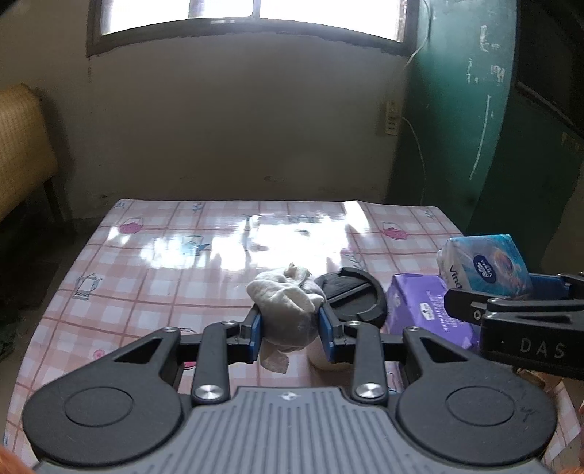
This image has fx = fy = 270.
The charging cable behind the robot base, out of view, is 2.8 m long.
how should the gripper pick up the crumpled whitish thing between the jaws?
Close gently around the bunched middle and lift slowly, since it looks soft and could slip or unfold.

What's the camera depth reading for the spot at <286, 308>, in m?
0.128

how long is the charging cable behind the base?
The charging cable is 2.8 m long.

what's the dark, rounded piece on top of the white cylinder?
a black lid

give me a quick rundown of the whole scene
A black gripper is reaching over a table with a pale, red-lined patterned cover. A crumpled whitish item is between the jaws, with a black-lidded container, a purple pack and a clear and blue package to the right. Behind the table there's a plain grey wall with a bright window above it.

